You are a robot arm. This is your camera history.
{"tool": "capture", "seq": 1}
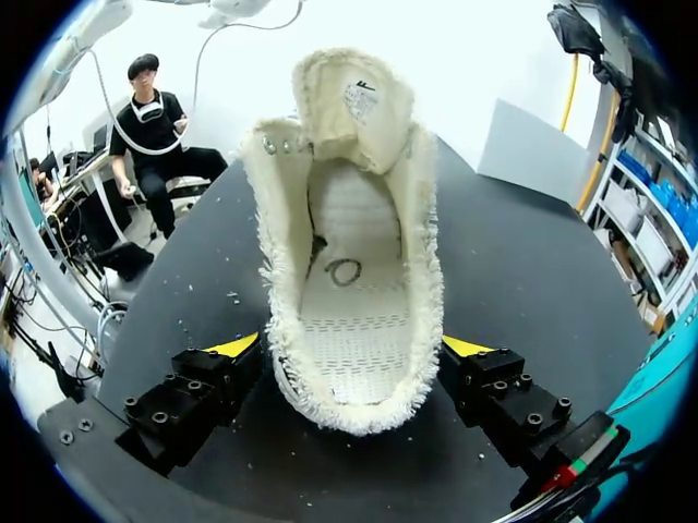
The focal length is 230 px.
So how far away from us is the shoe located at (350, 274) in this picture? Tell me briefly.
The shoe located at (350, 274) sits about 147 millimetres away.
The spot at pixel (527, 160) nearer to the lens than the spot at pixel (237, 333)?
no
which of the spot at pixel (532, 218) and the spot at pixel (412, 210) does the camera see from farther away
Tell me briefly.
Farther: the spot at pixel (532, 218)
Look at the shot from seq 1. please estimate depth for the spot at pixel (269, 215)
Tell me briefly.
Maybe 91 millimetres.
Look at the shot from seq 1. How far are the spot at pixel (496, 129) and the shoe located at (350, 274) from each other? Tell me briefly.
About 339 millimetres, straight-line.
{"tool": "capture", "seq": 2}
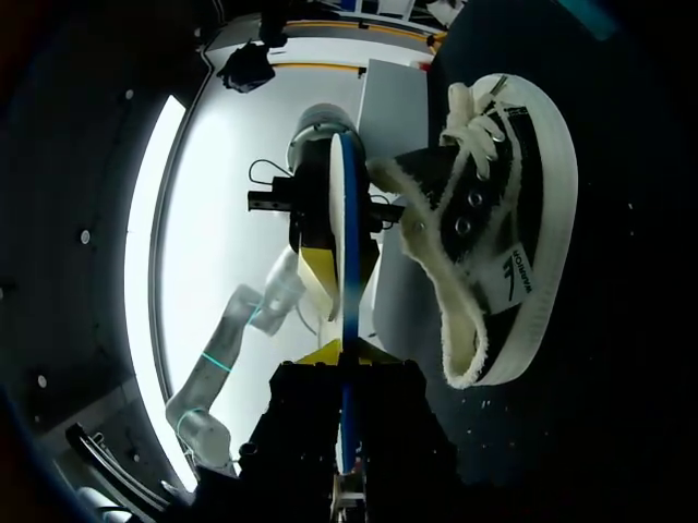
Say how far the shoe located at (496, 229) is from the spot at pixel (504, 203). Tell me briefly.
It's about 17 millimetres.
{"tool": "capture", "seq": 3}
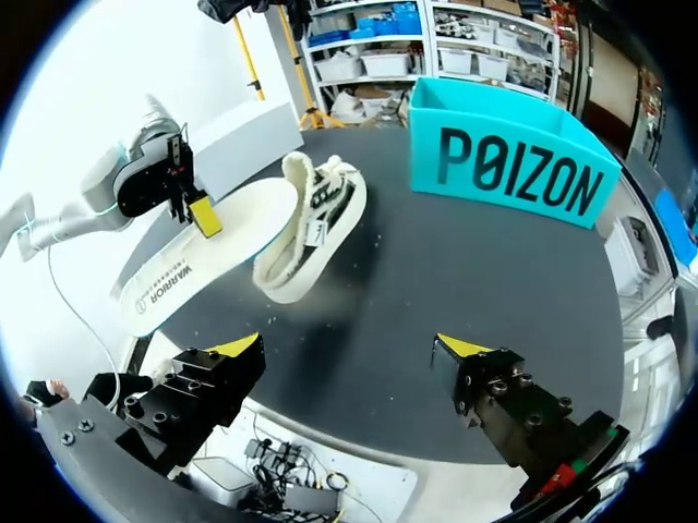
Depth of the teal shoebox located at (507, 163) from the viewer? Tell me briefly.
266 millimetres from the camera.
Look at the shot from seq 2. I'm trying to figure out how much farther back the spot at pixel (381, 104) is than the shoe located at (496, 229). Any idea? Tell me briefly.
Around 283 millimetres, I think.
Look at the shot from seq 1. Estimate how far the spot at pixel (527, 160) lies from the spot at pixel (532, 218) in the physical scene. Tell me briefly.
approx 139 millimetres
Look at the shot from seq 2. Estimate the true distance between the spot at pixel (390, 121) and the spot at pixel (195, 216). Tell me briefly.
Around 1801 millimetres, point to point.
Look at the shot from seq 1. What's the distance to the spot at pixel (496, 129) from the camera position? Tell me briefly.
Approximately 266 millimetres.
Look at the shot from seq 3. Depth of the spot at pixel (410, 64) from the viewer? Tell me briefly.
Its depth is about 1520 millimetres.
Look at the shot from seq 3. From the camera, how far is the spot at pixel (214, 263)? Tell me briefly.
185 millimetres.
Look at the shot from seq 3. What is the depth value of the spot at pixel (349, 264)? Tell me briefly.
Depth: 318 millimetres.
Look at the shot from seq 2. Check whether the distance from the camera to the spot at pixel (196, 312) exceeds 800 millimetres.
yes
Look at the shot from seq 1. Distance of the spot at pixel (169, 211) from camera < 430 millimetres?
no
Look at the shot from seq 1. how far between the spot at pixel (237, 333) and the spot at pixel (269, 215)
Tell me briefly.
They're about 78 millimetres apart.
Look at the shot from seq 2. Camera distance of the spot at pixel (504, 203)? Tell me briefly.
It's roughly 106 millimetres from the lens.
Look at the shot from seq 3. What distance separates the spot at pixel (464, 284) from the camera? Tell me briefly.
I'd say 268 millimetres.
